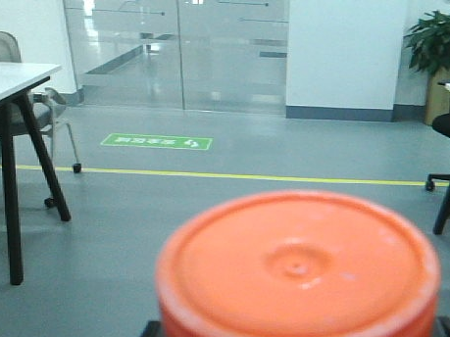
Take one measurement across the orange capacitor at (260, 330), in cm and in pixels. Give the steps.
Actual size: about 4.2 cm
Edge pixels: (165, 330), (430, 330)
Size in pixels = 430 - 165 = 265 px
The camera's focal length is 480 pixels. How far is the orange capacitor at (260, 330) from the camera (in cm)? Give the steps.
Distance = focal length * actual size / size in pixels = 480 * 4.2 / 265 = 7.6 cm
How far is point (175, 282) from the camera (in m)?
0.08
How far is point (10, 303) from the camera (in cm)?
183.3
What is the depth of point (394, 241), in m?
0.08
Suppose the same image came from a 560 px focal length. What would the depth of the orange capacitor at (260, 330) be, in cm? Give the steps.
Distance = focal length * actual size / size in pixels = 560 * 4.2 / 265 = 8.9 cm
